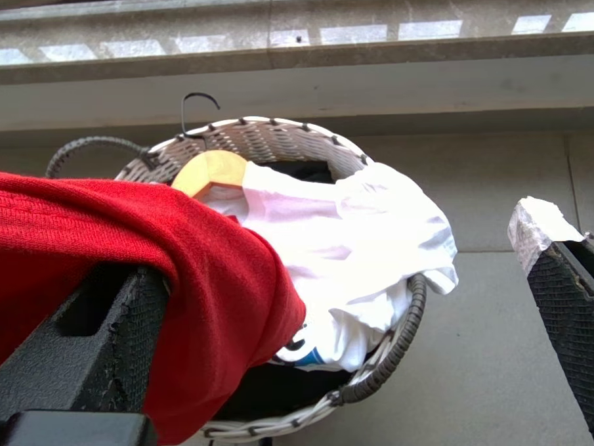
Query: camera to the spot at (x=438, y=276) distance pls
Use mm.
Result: 392 mm.
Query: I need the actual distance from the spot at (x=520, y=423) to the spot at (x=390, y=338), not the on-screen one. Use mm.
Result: 439 mm.
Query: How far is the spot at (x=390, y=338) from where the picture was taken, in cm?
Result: 39.8 cm.
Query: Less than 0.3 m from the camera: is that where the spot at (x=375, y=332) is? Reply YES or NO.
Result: NO.
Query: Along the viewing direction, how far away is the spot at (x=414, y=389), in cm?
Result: 70.7 cm.
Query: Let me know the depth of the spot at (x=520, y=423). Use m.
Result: 0.666 m.
